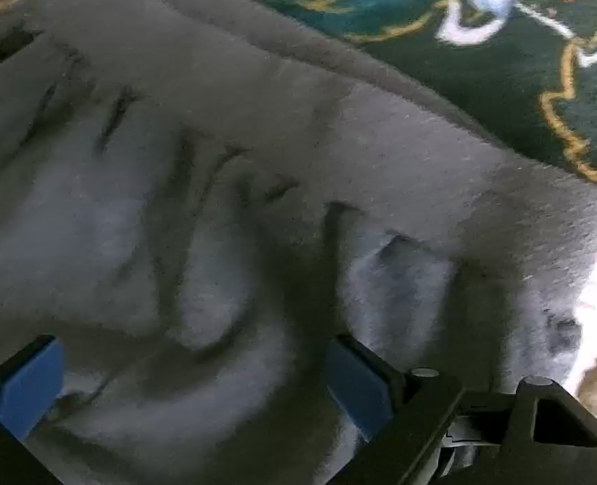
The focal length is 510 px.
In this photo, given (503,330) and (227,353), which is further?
(227,353)

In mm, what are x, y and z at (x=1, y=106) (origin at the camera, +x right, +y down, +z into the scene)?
(-125, -59, 192)

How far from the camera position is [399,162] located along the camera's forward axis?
0.537ft

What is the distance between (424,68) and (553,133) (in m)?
0.06

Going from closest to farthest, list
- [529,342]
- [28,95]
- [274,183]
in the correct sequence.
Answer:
[529,342] → [274,183] → [28,95]

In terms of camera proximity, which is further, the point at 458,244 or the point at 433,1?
the point at 433,1

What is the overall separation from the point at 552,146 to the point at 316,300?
104 mm

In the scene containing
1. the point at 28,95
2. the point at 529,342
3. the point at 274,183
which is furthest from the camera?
the point at 28,95

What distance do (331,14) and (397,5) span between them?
0.088ft

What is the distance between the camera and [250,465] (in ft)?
0.58

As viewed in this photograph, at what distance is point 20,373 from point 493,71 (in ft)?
0.60

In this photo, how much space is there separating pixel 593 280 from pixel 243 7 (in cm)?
17.1

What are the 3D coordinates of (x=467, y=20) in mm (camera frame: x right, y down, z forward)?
(69, -84, 183)

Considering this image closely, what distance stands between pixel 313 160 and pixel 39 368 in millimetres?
106

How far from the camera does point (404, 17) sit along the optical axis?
7.40 inches

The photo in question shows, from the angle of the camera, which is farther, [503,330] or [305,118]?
[305,118]

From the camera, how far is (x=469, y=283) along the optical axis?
0.16 metres

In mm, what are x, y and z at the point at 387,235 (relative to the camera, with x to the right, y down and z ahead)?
(28, -2, 165)

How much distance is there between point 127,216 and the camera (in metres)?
0.19

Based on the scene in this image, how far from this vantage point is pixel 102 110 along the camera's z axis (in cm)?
18.7

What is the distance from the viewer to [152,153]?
0.610 feet

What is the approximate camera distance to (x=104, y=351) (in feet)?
0.63

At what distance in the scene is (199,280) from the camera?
176 mm
